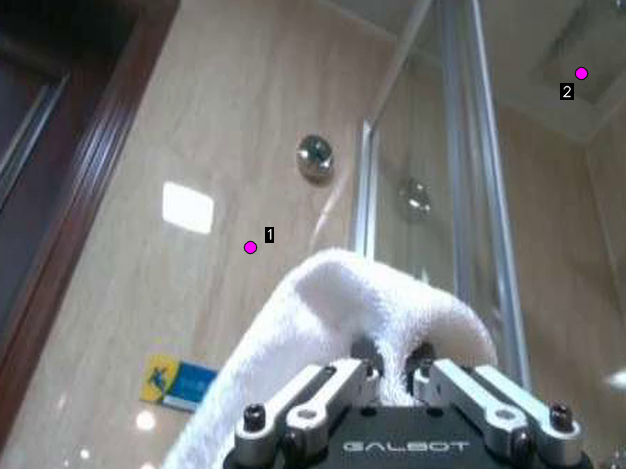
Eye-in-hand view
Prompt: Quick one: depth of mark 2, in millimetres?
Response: Approximately 1088 millimeters

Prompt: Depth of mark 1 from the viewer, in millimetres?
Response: Approximately 1026 millimeters

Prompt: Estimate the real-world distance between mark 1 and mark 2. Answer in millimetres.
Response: Approximately 893 millimeters

